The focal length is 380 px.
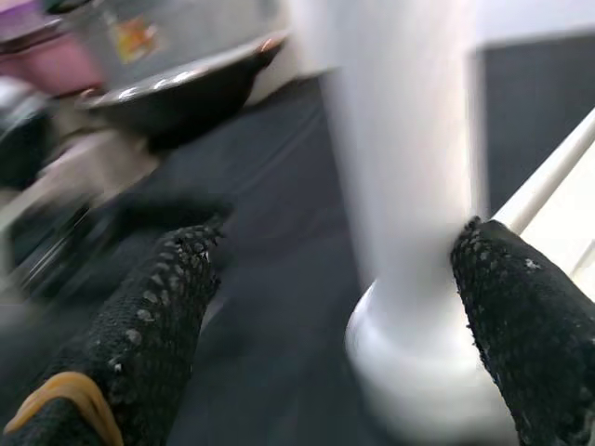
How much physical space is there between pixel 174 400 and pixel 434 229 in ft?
0.235

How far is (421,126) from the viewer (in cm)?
8.5

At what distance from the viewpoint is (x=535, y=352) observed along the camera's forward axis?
63mm

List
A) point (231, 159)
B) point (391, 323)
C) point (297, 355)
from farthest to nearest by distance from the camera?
point (231, 159), point (297, 355), point (391, 323)

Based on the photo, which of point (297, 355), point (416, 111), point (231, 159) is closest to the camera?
point (416, 111)

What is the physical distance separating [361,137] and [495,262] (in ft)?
0.134

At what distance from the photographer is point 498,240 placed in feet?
0.276

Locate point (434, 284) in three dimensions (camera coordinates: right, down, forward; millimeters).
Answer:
(39, 19, 107)

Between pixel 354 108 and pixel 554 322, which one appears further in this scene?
pixel 354 108

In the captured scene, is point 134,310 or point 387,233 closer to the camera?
point 134,310

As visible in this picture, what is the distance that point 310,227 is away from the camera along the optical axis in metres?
0.312

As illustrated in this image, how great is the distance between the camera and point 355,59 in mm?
80

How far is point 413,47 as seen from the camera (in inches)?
2.98

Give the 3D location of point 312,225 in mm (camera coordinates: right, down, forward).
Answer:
(13, 5, 312)

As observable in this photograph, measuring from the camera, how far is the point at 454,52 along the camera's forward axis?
8.0 cm

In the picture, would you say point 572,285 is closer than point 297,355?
Yes

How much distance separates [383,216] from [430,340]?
1.92 inches

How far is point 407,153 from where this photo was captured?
89 mm

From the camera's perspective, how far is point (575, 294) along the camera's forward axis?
0.220ft

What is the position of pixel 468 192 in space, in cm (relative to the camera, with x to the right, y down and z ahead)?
(4.4, -0.7, 9.7)

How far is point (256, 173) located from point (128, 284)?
0.374m
